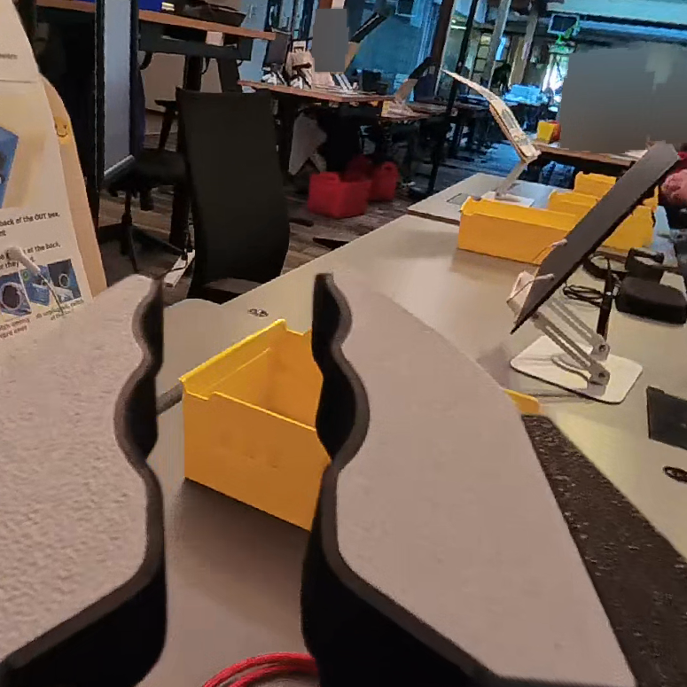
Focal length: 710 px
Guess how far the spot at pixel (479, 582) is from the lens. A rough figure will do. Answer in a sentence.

The spot at pixel (479, 582) has a depth from the camera of 3 in.

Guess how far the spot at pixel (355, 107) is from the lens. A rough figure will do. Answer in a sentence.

The spot at pixel (355, 107) has a depth from the camera of 196 in.

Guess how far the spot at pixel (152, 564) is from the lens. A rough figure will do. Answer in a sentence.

The spot at pixel (152, 564) has a depth from the camera of 3 in.

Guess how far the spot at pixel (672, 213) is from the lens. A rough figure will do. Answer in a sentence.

The spot at pixel (672, 213) has a depth from the camera of 100 in.

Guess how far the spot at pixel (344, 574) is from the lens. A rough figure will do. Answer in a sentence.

The spot at pixel (344, 574) has a depth from the camera of 3 in.

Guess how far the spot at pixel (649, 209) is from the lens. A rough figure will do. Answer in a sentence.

The spot at pixel (649, 209) has a depth from the camera of 83 in.

